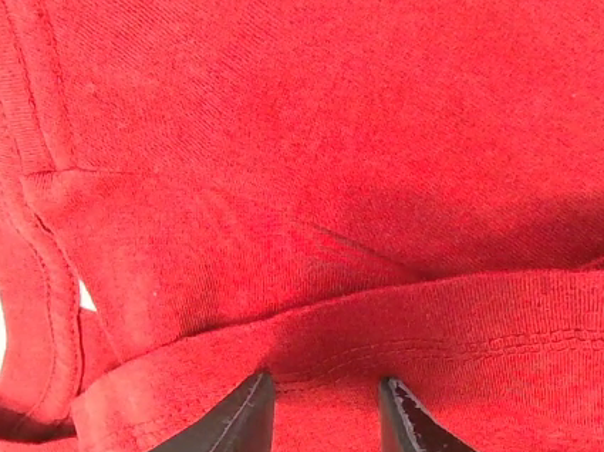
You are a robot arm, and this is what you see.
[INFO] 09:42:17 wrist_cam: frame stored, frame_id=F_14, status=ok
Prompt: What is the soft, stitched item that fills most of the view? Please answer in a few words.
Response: A piece of red fabric, possibly a garment

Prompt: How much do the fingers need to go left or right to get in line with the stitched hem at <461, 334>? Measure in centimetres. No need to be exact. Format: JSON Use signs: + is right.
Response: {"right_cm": 3}

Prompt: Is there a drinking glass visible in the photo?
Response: No, there is no drinking glass visible in the photo.

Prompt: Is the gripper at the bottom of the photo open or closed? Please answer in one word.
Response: Open

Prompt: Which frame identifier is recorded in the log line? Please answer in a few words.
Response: Frame identifier F_14

